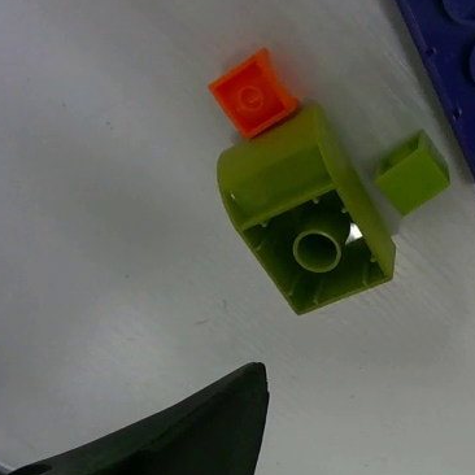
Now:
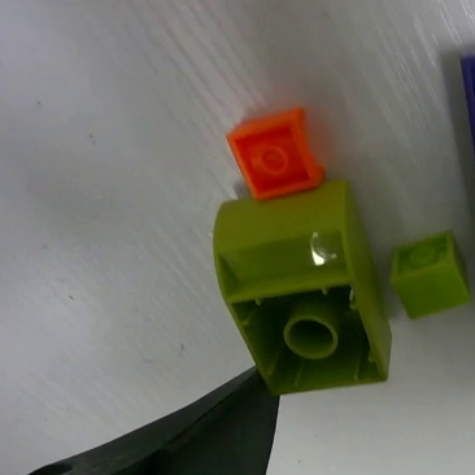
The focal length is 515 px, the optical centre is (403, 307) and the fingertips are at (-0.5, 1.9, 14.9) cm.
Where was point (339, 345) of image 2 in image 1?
[343, 254]
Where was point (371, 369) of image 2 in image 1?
[376, 270]
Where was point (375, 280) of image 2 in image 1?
[363, 190]
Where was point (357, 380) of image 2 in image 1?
[367, 285]
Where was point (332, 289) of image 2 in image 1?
[322, 197]
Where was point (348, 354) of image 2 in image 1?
[355, 262]
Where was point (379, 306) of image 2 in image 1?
[374, 216]
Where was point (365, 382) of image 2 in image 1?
[374, 285]
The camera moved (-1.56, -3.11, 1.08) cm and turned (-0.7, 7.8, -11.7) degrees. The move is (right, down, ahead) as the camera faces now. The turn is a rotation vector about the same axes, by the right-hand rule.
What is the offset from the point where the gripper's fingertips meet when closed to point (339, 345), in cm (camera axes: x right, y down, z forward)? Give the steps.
Same point in image 1: (343, 254)
Lens distortion: small
Corrected for the turn = (343, 254) rotated by (0.7, -7.8, 11.7) degrees = (284, 228)
Parallax in y = 228 - 345 = -117 px
Pixels from centre = 228 - 307 = -79 px
Depth = (focal length · move down - pixels from centre · move ahead) / parallax = (515 · (-3.11) - (-79) · 1.08) / (-117) = (-1601.65 - (-85.32)) / (-117) = -1516.33 / (-117) = 13.0 cm
Right of the camera = (x - centre x) · depth / focal length = (339 - 403) · 13.0 / 515 = -1.6 cm
Down from the camera = (y - centre y) · depth / focal length = (345 - 307) · 13.0 / 515 = 1.0 cm
Offset = (right, down, depth) - fingertips = (-1.6, 1.0, 13.0) - (-0.5, 1.9, 14.9) = (-1.1, -0.9, -1.9) cm
Would closing now pinch that exact spot? no
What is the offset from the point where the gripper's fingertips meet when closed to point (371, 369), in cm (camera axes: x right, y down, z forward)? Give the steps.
Same point in image 1: (376, 270)
Lens distortion: small
Corrected for the turn = (376, 270) rotated by (0.7, -7.8, 11.7) degrees = (314, 251)
Parallax in y = 251 - 369 = -118 px
Pixels from centre = 251 - 307 = -56 px
Depth = (focal length · move down - pixels from centre · move ahead) / parallax = (515 · (-3.11) - (-56) · 1.08) / (-118) = (-1601.65 - (-60.48)) / (-118) = -1541.17 / (-118) = 13.1 cm
Right of the camera = (x - centre x) · depth / focal length = (371 - 403) · 13.1 / 515 = -0.8 cm
Down from the camera = (y - centre y) · depth / focal length = (369 - 307) · 13.1 / 515 = 1.6 cm
Offset = (right, down, depth) - fingertips = (-0.8, 1.6, 13.1) - (-0.5, 1.9, 14.9) = (-0.3, -0.3, -1.8) cm
Would closing now pinch that exact spot? maybe
